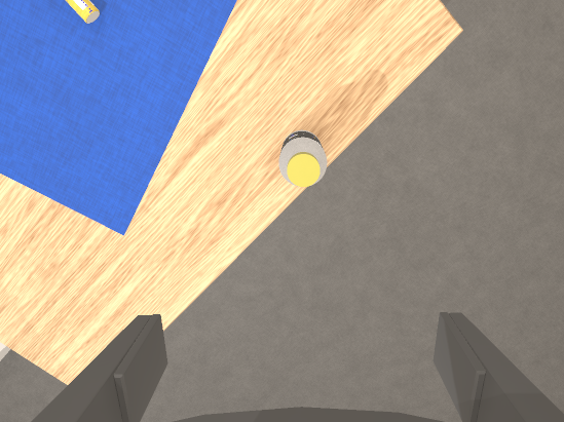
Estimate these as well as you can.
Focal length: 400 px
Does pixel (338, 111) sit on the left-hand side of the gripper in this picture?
No
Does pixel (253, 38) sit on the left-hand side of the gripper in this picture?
Yes
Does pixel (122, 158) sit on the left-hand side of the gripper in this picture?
Yes
